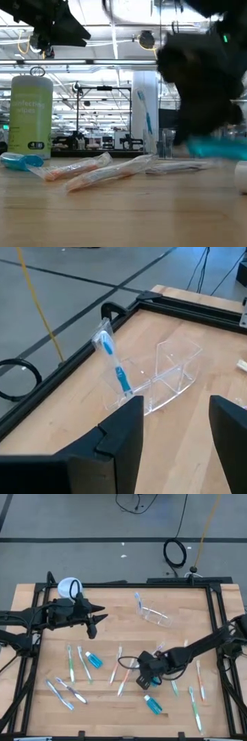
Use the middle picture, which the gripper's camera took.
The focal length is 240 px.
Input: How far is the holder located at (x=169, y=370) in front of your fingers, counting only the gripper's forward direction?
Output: Roughly 370 mm.
